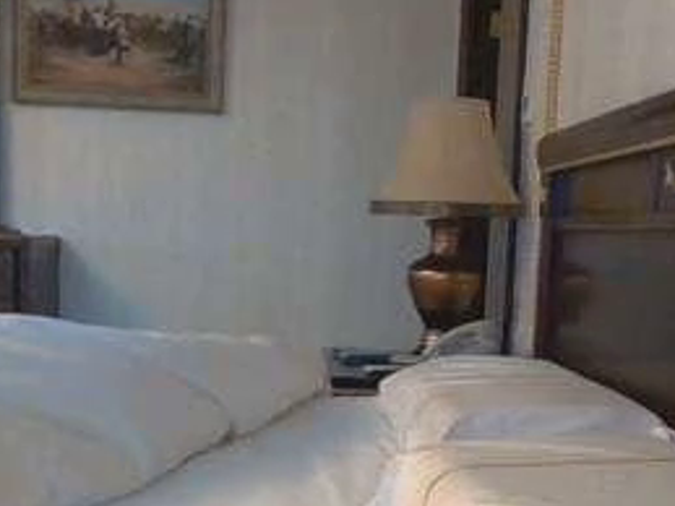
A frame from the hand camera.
Depth difference? point [254, 126] vs. point [663, 29]. No need to be exact. -> around 7 feet
Depth difference? point [66, 147] vs. point [462, 147]. No need to be exact. -> around 4 feet
Depth difference? point [95, 152] vs. point [530, 173]. No need to be exact. -> around 4 feet
